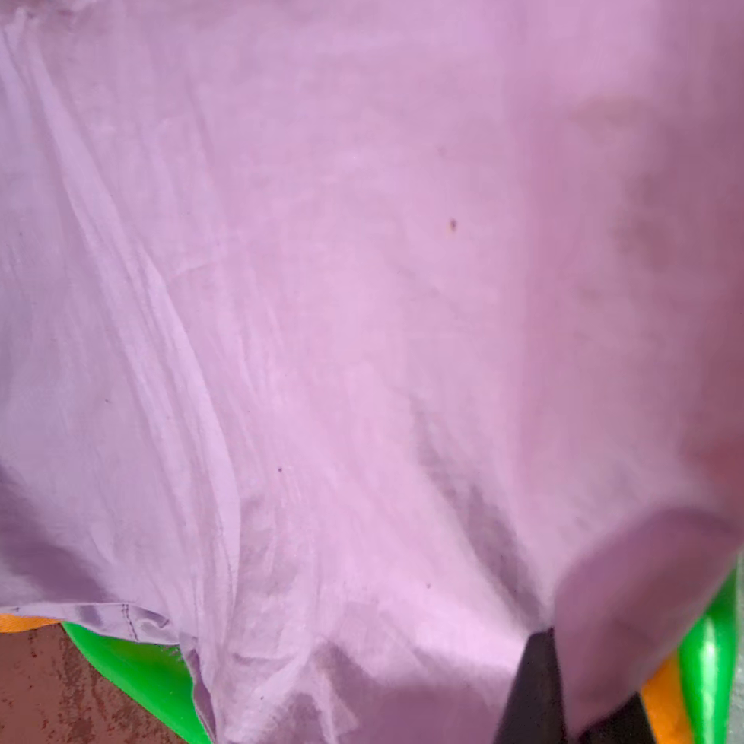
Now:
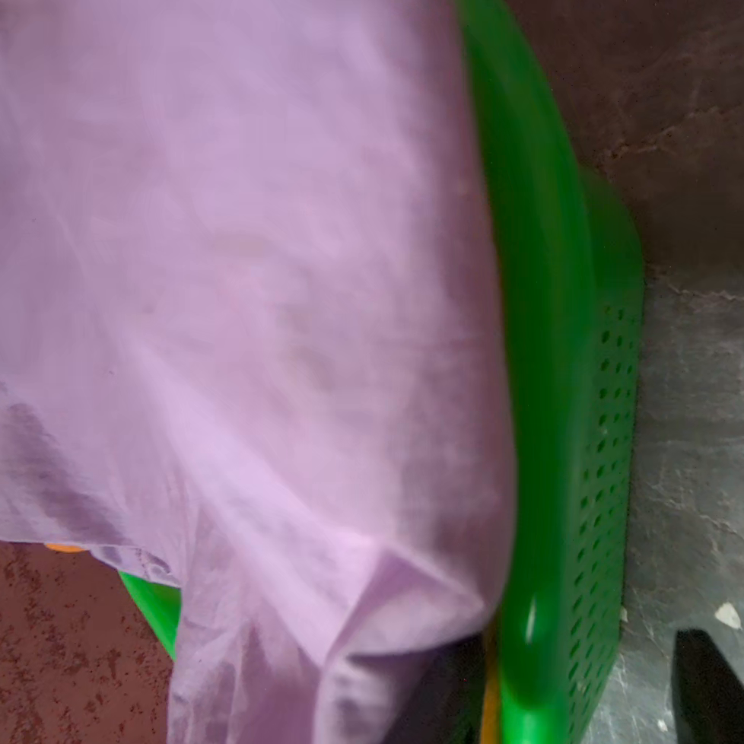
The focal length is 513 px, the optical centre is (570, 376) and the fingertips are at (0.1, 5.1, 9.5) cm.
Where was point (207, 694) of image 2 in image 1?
[279, 731]
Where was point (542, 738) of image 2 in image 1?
[723, 644]
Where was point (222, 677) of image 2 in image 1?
[296, 708]
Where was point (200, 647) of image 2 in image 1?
[261, 682]
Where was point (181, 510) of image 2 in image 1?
[202, 543]
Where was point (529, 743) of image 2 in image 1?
[713, 646]
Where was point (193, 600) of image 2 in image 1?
[247, 634]
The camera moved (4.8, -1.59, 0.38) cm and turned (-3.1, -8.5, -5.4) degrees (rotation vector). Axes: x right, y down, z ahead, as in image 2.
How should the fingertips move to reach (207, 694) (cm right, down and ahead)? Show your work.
Match in image 1: (279, 731)
Lens distortion: small
Without the rotation = (279, 731) rotated by (3.1, 8.5, 5.4) degrees = (353, 646)
Shift in x = 353 - 207 = 146 px
Pixels from centre = 353 - 570 = -217 px
Depth = (focal length * move right - pixels from centre * move ahead) / shift = (513 * 4.8 - (-217) * 0.38) / 146 = (2462.4 - (-82.46)) / 146 = 2544.86 / 146 = 17.4 cm
Right of the camera: about -12.4 cm
Down from the camera: about 10.1 cm
Offset = (right, down, depth) - fingertips = (-12.4, 10.1, 17.4) - (0.1, 5.1, 9.5) = (-12.5, 5.0, 7.9) cm
Between the fingers? no
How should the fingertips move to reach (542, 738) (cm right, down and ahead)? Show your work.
Match in image 1: (723, 644)
Lens distortion: small
Without the rotation = (723, 644) rotated by (3.1, 8.5, 5.4) degrees = (779, 640)
Shift in x = 779 - 542 = 237 px
Pixels from centre = 779 - 570 = 209 px
Depth = (focal length * move right - pixels from centre * move ahead) / shift = (513 * 4.8 - 209 * 0.38) / 237 = (2462.4 - 79.42) / 237 = 2382.98 / 237 = 10.1 cm
Right of the camera: about -0.5 cm
Down from the camera: about 6.7 cm
Offset = (right, down, depth) - fingertips = (-0.5, 6.7, 10.1) - (0.1, 5.1, 9.5) = (-0.6, 1.6, 0.6) cm
Between the fingers? maybe
